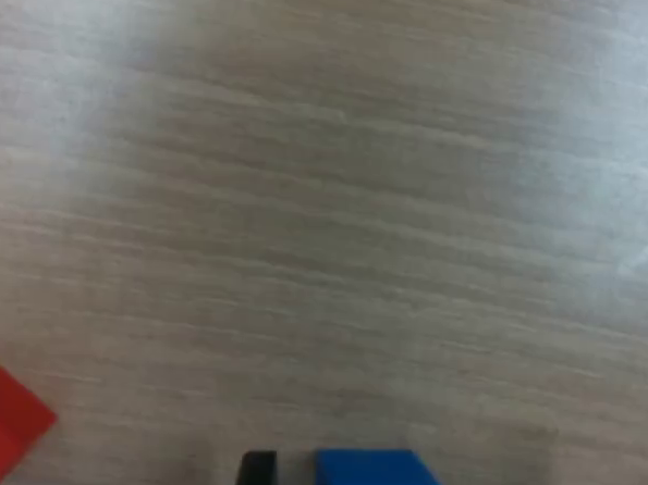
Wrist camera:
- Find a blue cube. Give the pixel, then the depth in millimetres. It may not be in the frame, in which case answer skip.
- <374, 474>, 152 millimetres
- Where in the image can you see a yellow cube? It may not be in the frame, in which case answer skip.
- skip
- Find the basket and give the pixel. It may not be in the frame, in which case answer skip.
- skip
